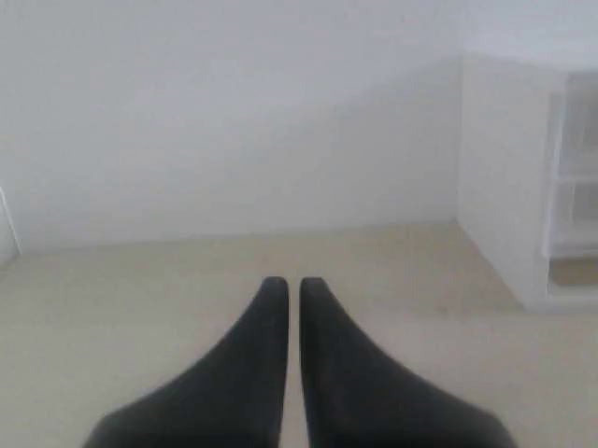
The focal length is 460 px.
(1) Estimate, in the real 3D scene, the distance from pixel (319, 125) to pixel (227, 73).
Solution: 0.112m
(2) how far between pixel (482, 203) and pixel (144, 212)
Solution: 0.374m
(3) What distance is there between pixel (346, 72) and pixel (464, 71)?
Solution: 0.122m
